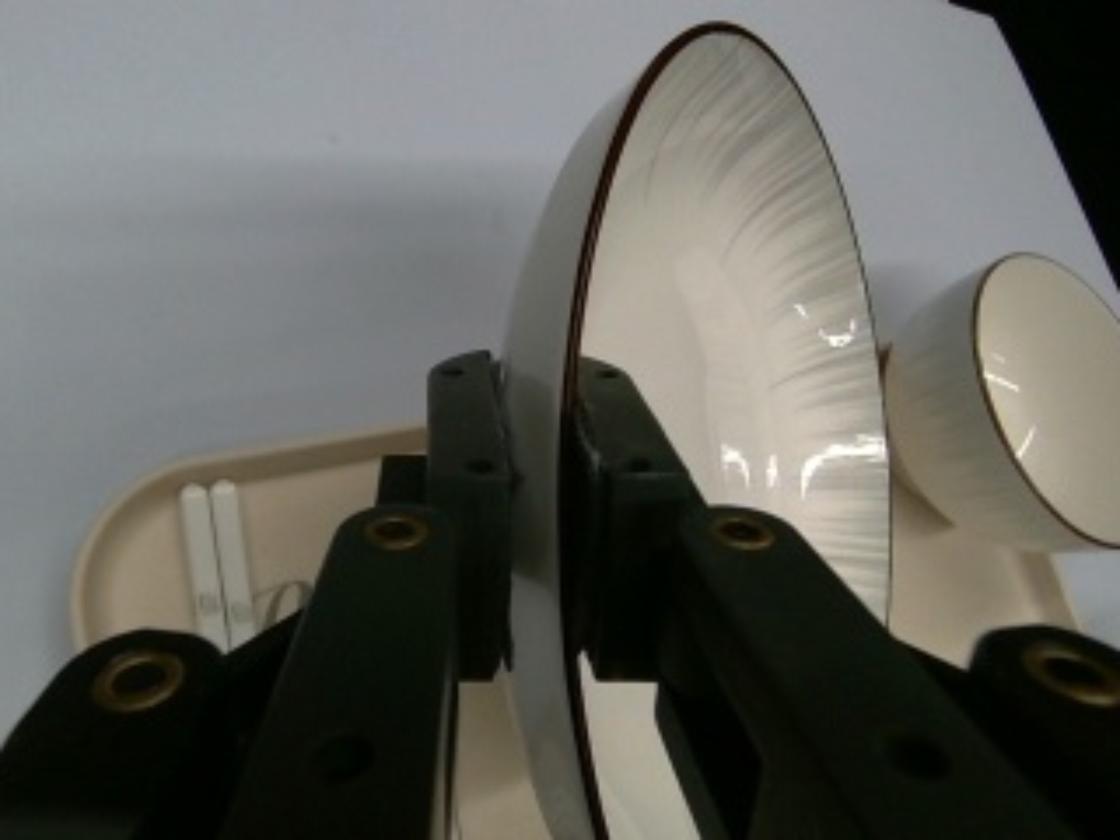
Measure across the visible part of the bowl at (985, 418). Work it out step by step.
Physical size ~ 11.5 cm
Edge pixels: (1019, 253), (1037, 550)
Apparent size = sqrt((1037 - 1019)**2 + (550 - 253)**2) = 298 px
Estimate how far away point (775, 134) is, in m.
0.17
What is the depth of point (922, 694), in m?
0.05
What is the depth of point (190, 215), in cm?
22.7
